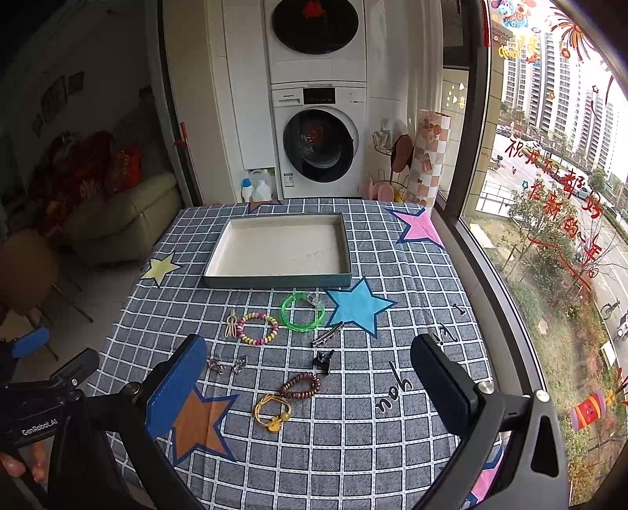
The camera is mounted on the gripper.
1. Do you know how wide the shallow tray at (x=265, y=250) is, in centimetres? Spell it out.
Thirty centimetres
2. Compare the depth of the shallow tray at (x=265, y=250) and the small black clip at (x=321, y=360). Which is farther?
The shallow tray
